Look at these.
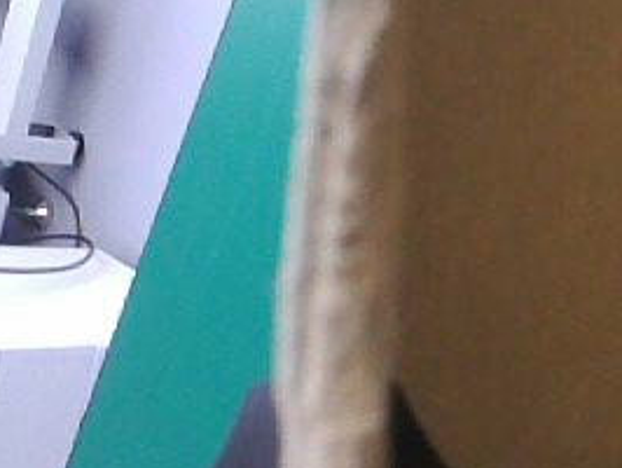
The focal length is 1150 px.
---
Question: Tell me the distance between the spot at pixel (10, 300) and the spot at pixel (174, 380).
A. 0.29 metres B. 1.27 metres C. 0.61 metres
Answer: B

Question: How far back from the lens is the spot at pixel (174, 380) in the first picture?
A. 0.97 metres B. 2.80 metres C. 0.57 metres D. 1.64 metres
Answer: C

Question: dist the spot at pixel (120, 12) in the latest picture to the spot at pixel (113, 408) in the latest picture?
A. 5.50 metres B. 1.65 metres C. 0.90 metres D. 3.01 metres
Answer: B

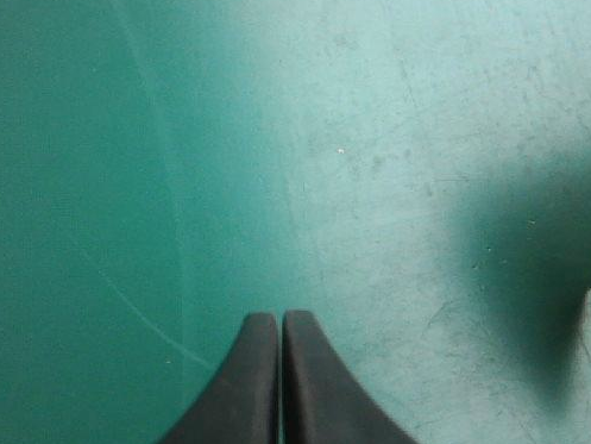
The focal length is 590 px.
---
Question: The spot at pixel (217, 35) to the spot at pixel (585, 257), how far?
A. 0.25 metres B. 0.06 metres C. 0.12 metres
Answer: A

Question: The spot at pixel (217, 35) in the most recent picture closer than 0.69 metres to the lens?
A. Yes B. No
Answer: A

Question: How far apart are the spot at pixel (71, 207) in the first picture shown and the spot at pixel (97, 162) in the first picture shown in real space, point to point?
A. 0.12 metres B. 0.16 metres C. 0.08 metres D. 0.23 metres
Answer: A

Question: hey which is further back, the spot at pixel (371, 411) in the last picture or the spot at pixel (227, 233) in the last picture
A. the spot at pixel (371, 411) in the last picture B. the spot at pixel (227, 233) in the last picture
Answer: B

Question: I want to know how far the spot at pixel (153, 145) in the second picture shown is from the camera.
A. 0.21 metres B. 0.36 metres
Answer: B

